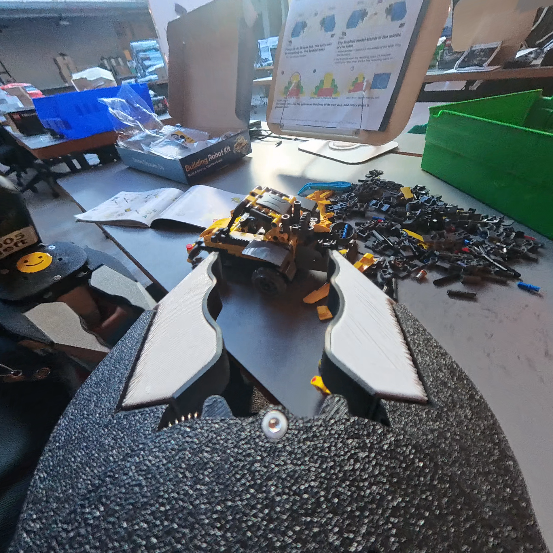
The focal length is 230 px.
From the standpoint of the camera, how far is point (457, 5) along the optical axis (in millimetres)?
1188

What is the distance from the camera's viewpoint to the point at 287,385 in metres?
0.19

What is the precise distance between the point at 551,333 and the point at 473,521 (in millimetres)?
258

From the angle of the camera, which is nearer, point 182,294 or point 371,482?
point 371,482

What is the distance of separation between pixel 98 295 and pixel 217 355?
0.733ft

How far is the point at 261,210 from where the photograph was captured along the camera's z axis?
0.24 metres

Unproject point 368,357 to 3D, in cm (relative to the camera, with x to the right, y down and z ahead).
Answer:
(2.8, 2.5, 7.2)

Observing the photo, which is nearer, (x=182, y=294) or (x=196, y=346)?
(x=196, y=346)

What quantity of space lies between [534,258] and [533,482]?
233 mm

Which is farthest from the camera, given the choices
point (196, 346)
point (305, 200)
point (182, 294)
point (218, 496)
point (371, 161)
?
point (371, 161)

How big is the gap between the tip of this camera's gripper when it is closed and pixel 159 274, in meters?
0.22

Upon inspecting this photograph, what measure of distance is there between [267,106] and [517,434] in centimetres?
69.9

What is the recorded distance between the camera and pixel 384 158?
0.54 m

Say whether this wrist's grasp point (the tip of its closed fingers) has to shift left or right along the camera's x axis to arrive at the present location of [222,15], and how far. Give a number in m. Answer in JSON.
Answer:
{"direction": "left", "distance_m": 0.130}

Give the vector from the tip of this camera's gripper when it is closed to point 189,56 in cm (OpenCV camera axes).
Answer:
(-25.7, -63.9, 53.7)

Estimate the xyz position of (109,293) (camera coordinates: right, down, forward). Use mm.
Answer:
(-162, 17, 225)

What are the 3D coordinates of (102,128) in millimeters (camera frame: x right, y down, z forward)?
(-540, -462, 722)

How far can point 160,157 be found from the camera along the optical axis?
0.54 metres

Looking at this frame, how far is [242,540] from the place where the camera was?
1.46 inches

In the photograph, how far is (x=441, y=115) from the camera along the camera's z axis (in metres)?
0.39

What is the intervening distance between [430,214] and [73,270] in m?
0.41

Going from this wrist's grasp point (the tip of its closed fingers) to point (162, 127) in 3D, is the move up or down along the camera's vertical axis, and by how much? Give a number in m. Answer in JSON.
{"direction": "up", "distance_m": 0.442}

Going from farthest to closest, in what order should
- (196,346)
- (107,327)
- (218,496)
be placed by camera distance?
(107,327), (196,346), (218,496)

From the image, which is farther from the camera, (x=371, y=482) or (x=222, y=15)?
(x=222, y=15)

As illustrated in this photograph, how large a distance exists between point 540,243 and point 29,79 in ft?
25.46

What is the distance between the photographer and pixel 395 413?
58 mm

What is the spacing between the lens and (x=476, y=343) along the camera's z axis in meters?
0.20
